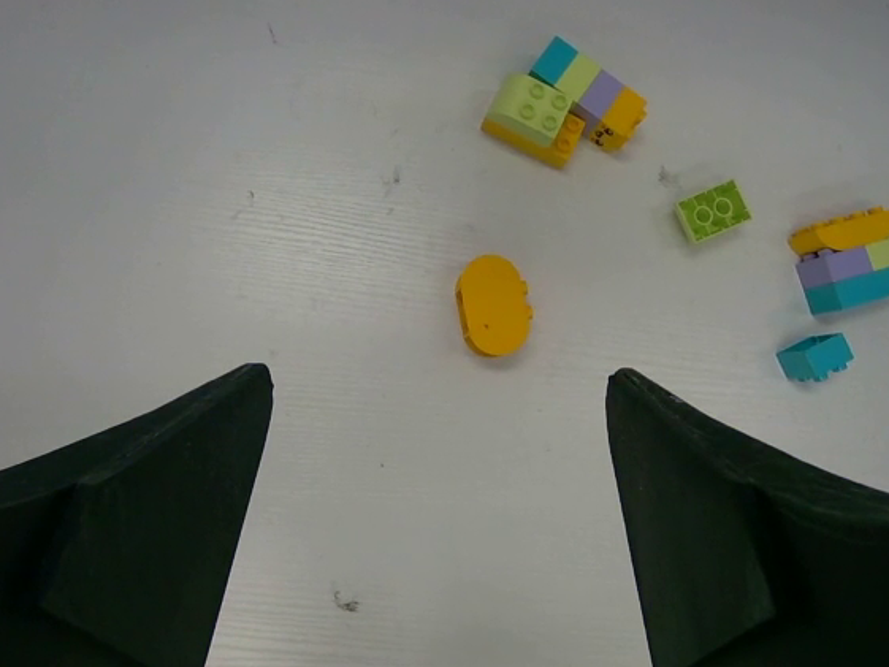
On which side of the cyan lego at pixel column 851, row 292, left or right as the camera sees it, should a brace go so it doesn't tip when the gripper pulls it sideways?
left

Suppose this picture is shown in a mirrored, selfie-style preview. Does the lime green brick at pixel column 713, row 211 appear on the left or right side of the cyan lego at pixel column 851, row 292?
right

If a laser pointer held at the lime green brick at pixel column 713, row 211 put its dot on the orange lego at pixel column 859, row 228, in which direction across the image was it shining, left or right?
right

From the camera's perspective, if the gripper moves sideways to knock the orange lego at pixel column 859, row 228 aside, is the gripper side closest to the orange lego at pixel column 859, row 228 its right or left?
right

